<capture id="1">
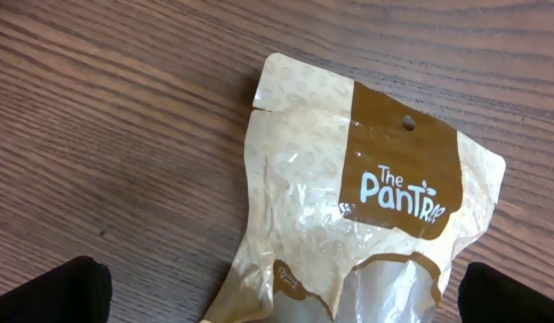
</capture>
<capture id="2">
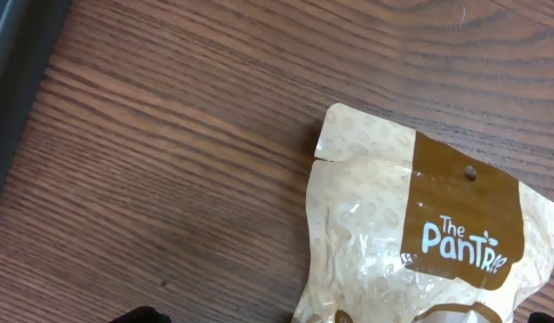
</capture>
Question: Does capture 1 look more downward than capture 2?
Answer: yes

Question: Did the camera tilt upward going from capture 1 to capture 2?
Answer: yes

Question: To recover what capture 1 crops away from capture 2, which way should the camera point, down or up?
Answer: up

